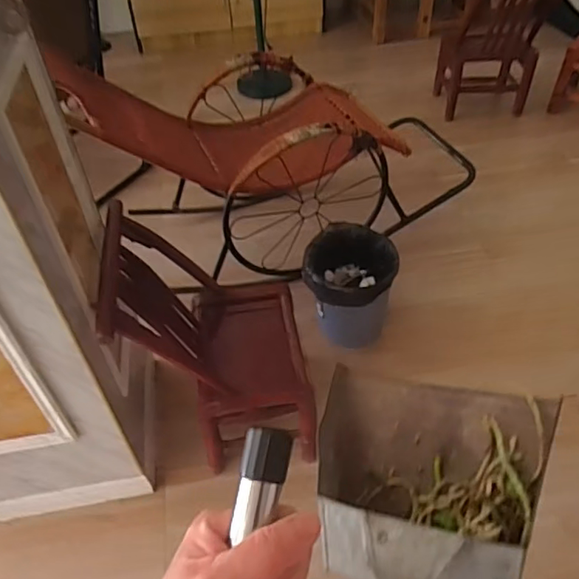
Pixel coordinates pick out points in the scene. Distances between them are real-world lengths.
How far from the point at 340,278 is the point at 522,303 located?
0.603 metres

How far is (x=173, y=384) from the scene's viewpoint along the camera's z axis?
5.363 ft

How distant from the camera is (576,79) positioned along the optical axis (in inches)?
98.52

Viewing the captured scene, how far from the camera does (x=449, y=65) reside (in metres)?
2.442

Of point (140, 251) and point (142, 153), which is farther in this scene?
point (142, 153)

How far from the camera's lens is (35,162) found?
0.992m

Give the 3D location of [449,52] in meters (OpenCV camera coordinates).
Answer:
(0.708, -1.051, 2.429)

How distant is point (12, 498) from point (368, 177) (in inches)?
51.52

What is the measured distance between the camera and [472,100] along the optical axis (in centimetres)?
244.8

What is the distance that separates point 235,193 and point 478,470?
1049mm

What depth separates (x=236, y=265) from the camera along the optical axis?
1734 millimetres

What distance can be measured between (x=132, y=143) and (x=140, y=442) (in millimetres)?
797

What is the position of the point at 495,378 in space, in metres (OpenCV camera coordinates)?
(0.586, 0.254, 1.563)

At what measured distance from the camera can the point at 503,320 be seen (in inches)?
67.89

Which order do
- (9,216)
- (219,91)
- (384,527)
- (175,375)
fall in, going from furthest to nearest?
1. (219,91)
2. (175,375)
3. (9,216)
4. (384,527)

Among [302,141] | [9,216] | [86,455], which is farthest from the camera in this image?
[302,141]

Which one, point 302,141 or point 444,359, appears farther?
point 444,359

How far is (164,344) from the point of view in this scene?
1239 millimetres

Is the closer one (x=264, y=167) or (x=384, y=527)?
(x=384, y=527)

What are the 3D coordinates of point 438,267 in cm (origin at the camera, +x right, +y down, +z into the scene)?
(52.1, -7.6, 192.2)

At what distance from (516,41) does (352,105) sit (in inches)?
38.18

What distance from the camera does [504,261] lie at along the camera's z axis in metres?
1.915

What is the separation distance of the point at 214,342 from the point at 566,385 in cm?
97.9
